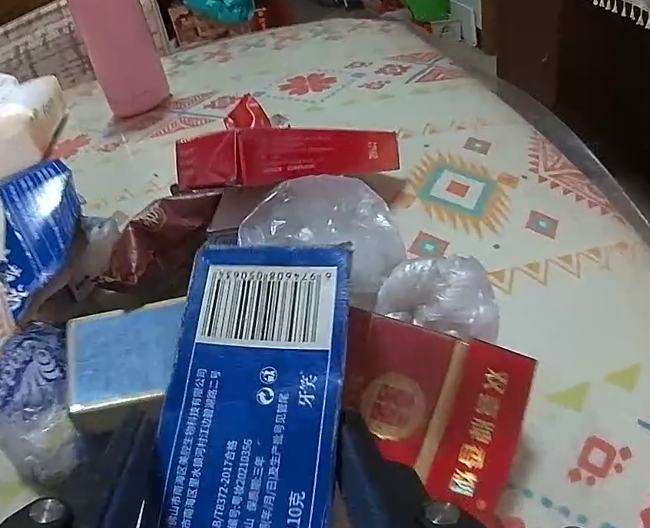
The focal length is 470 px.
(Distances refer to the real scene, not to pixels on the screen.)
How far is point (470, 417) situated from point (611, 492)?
0.075m

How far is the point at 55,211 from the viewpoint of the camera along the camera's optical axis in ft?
0.716

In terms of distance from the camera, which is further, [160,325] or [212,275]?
[160,325]

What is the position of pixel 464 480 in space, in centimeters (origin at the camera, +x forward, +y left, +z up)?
(12.8, -4.5, -6.4)

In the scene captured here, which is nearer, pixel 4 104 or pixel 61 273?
pixel 61 273

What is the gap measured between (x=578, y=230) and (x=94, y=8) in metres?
0.433

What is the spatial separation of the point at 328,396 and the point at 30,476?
5.57 inches

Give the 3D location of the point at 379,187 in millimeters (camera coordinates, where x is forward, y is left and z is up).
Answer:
(289, -34, 47)

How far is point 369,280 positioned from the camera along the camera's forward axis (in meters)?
0.188

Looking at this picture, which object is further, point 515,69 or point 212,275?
point 515,69

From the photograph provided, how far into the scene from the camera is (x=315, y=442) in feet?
0.343

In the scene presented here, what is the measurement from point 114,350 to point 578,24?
1475mm

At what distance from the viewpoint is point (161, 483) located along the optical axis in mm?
98

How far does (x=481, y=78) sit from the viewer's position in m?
0.407

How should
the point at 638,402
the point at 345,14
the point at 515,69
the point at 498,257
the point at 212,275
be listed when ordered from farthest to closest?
1. the point at 345,14
2. the point at 515,69
3. the point at 498,257
4. the point at 638,402
5. the point at 212,275

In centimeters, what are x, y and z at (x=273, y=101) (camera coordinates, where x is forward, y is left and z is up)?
(41.1, 4.3, 14.9)

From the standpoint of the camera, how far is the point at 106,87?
42.0 centimetres

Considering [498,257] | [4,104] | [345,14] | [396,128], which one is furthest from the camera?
[345,14]

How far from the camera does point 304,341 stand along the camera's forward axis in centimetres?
12.0

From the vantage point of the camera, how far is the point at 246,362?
118 millimetres

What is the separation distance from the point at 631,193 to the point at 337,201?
1.689 metres

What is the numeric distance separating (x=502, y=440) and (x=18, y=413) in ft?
0.603

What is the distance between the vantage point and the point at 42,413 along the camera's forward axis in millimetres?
161
